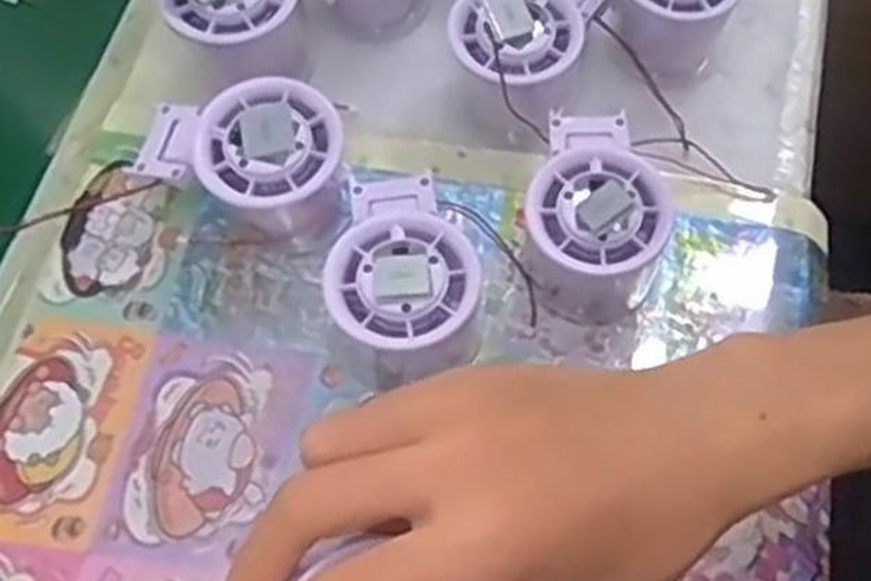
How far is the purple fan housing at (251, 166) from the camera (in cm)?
43.2
